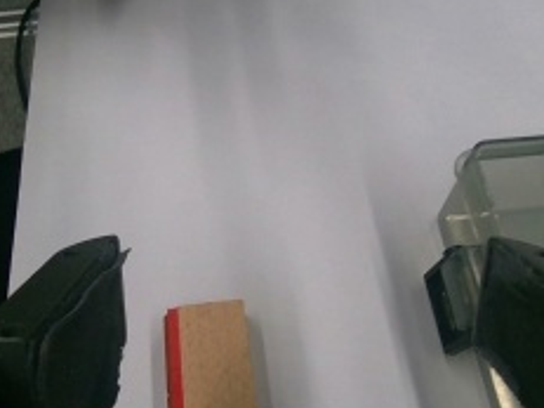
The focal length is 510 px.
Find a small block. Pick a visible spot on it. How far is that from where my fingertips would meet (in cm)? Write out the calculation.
Where the fingertips would meet: at (298, 263), depth ≈ 11.2 cm
Small block: at (210, 364), depth ≈ 14.7 cm
Ahead = object depth - fingertip depth = 14.7 - 11.2 = 3.5 cm
Right of the fingertips ≈ -2.2 cm
Down from the fingertips ≈ 3.1 cm
Straight-line distance = √(ahead² + right² + down²) = √(3.5² + (-2.2)² + 3.1²) = 5.2 cm
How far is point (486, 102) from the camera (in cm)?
20.6
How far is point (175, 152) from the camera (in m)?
0.199
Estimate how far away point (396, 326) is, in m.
0.166
